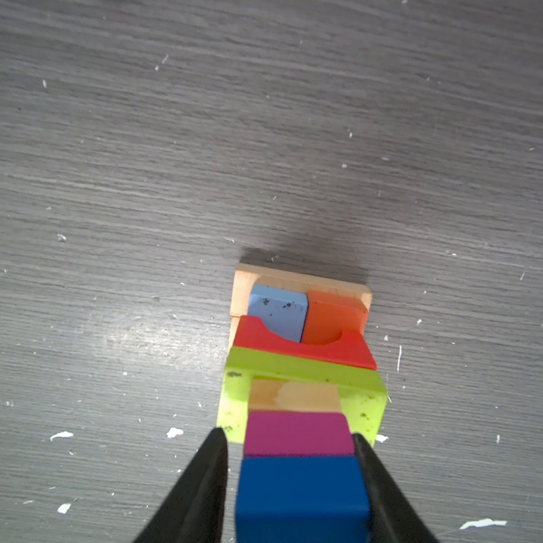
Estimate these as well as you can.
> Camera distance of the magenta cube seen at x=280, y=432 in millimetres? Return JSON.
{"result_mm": 84}
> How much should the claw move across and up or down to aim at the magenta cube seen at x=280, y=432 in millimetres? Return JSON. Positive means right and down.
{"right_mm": -2, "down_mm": -13}
